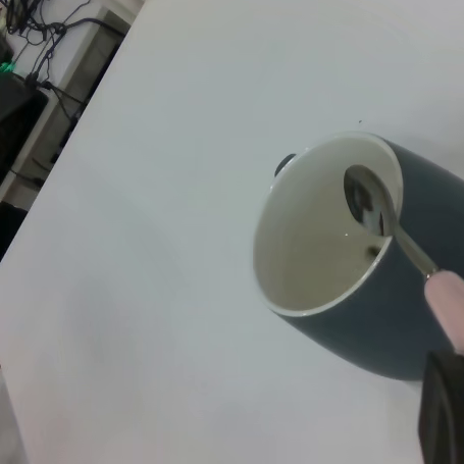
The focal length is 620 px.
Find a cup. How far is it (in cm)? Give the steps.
Location: (326, 274)
Edge pixels: (335, 353), (436, 166)
Span in pixels = sqrt((436 - 335)^2 + (353 - 166)^2) = 213 px
Physical span ≈ 8.3 cm
Depth = focal length * physical span / span in pixels = 620 * 8.3 / 213 = 24.2 cm
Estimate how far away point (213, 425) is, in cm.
37.4
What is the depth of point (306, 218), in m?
0.262
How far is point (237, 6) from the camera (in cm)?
56.7
